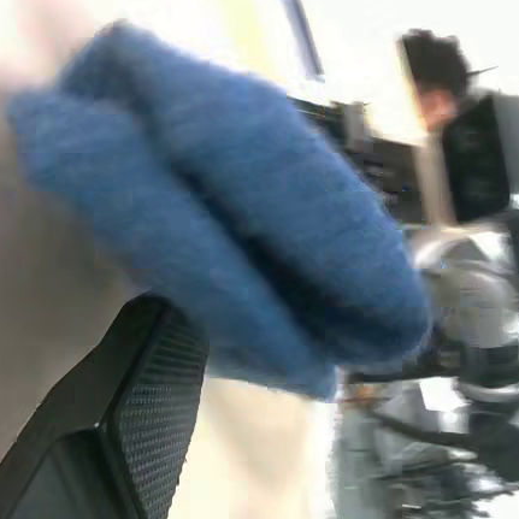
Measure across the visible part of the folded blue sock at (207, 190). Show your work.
True size ≈ 7.5 cm
Opposite edges: (77, 54), (372, 363)
Size in the image = √((372 - 77)² + (363 - 54)²) = 427 px
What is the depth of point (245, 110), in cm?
7.0
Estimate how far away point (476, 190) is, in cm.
15.8
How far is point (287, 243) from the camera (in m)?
0.074
